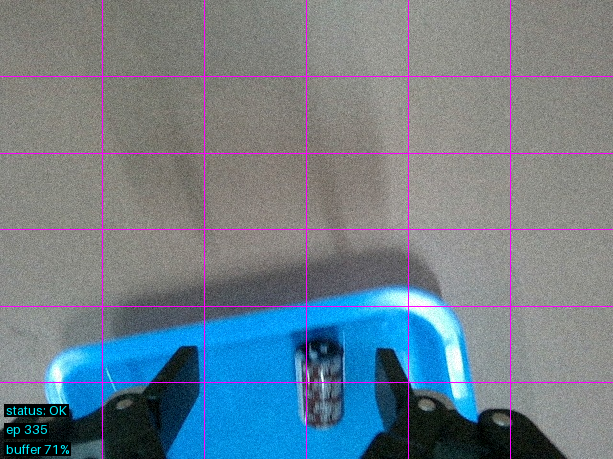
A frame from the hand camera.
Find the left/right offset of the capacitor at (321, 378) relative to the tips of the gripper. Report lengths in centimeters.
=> right by 1.7
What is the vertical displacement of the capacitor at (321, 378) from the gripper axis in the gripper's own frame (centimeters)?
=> down by 2.7
